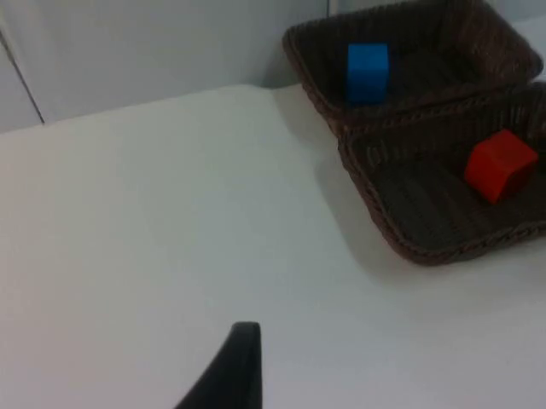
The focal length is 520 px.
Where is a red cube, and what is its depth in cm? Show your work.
Position in the image: (501, 166)
Edge pixels: (477, 146), (522, 186)
Apparent size = sqrt((522 - 477)^2 + (186 - 146)^2) = 60 px
Real size: about 6.9 cm
Distance = focal length * real size / apparent size = 520 * 6.9 / 60 = 59.8 cm
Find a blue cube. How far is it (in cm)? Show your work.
Position in the image: (368, 59)
Edge pixels: (347, 74), (388, 74)
Apparent size = 388 - 347 = 41 px
Real size: about 4.9 cm
Distance = focal length * real size / apparent size = 520 * 4.9 / 41 = 62.1 cm
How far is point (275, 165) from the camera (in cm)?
64.2
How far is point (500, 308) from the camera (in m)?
0.516
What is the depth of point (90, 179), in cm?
63.7
